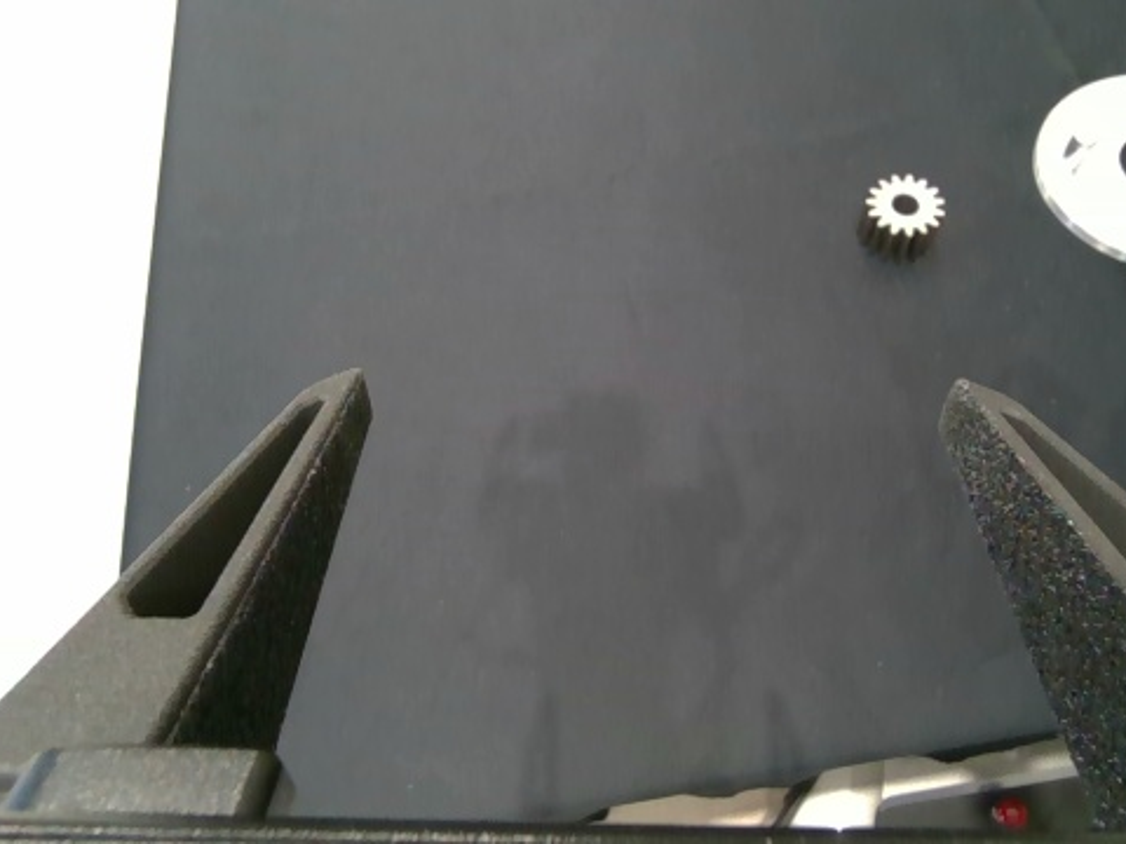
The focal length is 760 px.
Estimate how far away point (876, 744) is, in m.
0.343
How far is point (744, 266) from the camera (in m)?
0.445
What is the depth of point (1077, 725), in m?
0.090
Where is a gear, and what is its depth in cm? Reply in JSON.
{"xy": [904, 207], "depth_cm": 43.2}
